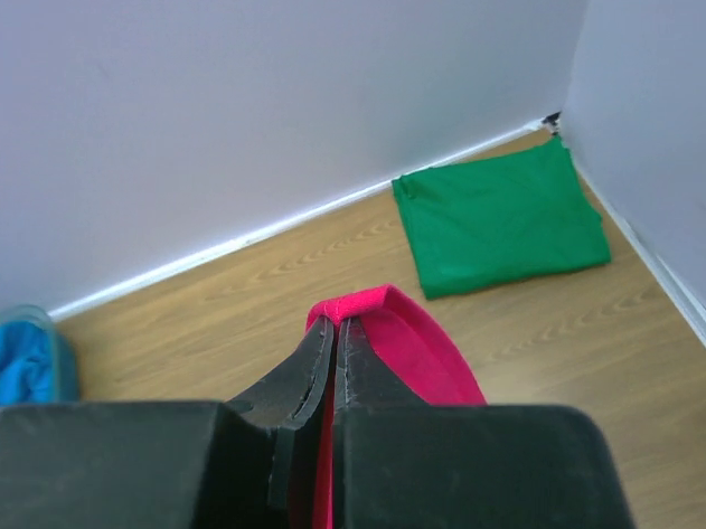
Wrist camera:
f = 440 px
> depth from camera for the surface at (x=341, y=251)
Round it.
about 67 centimeters
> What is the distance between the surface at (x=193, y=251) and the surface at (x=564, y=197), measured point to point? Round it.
about 56 centimeters
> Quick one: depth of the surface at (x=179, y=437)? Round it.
about 3 centimeters
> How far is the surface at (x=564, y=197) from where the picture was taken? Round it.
about 60 centimeters
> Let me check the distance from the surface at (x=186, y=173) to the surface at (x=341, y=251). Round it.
about 24 centimeters
